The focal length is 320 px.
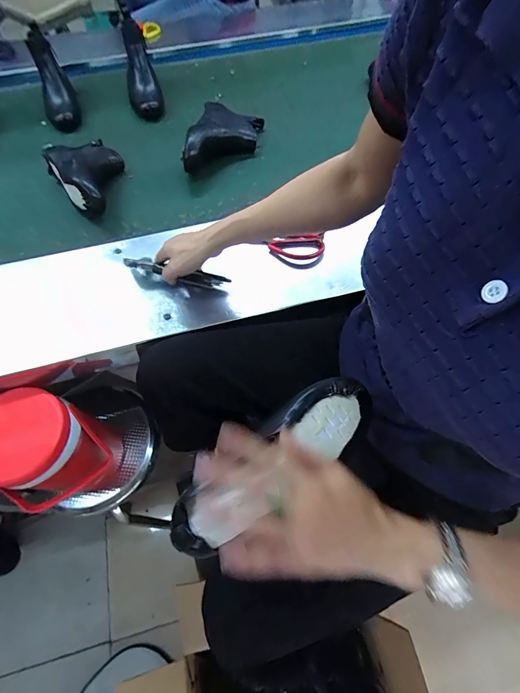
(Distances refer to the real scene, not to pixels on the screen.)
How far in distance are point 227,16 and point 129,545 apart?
171.2 cm

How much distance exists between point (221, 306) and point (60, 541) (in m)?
1.029

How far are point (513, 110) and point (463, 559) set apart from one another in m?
0.286

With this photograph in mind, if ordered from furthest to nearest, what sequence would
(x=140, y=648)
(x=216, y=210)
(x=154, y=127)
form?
(x=140, y=648)
(x=154, y=127)
(x=216, y=210)

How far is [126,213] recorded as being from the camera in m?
0.652

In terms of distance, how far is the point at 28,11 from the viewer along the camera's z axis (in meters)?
1.377

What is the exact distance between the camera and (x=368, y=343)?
0.414m

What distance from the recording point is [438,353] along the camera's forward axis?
0.207 metres

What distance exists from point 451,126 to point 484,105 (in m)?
0.016

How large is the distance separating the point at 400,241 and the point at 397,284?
0.090ft

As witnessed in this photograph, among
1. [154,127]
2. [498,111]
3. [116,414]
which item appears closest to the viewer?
[498,111]

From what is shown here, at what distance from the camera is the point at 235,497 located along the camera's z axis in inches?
11.60

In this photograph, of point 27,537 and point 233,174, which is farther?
point 27,537

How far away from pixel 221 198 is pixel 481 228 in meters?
0.611

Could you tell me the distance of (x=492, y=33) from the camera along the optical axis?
15.5cm

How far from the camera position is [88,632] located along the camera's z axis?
946 millimetres

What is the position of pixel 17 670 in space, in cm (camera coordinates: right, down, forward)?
(-68.6, 91.4, 91.3)

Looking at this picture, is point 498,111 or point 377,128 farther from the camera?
point 377,128

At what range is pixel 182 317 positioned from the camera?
21.08 inches

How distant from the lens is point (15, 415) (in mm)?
488

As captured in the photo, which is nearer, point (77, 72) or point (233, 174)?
point (233, 174)

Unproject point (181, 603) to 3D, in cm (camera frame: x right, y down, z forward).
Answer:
(-19.8, 64.9, 81.5)

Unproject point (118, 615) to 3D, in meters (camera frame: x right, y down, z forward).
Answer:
(-0.419, 0.797, 0.957)
